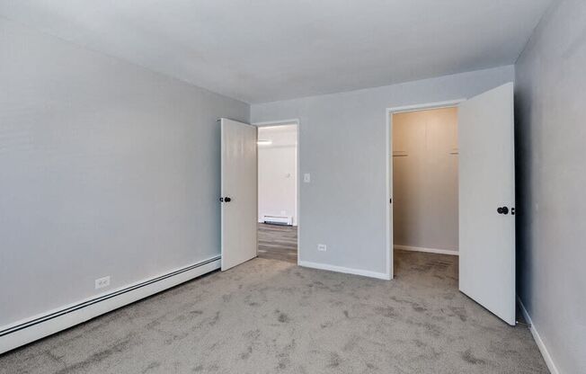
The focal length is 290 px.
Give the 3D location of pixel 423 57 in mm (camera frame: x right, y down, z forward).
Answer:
(1187, -1171, 2645)

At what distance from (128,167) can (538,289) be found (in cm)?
350

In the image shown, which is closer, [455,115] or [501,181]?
[501,181]

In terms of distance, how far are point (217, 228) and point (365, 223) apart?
190cm

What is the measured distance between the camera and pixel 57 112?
88.2 inches

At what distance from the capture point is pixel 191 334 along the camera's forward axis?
2191 millimetres

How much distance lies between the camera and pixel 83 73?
241cm

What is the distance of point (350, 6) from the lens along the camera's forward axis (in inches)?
72.7

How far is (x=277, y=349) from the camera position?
2.01 meters

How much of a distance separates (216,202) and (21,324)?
2124 mm

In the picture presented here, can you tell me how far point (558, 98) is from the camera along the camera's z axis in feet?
5.66

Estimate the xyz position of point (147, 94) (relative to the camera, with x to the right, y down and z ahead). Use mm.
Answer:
(-1448, -919, 2906)

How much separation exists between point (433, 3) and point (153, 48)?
215cm

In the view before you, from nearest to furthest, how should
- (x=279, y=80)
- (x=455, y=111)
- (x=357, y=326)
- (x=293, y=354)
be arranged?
(x=293, y=354) → (x=357, y=326) → (x=279, y=80) → (x=455, y=111)

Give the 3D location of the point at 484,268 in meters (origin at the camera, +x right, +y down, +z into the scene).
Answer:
(1.70, 0.72, 2.58)

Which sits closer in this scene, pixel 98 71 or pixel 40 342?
pixel 40 342

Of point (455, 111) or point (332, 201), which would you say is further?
point (455, 111)

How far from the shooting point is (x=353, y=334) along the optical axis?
2.19 metres

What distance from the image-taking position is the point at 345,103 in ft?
12.0

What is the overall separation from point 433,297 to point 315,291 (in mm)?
1160

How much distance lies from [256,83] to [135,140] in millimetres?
1432

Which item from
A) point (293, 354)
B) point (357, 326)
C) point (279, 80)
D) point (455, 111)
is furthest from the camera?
point (455, 111)

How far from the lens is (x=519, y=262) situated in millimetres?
2664
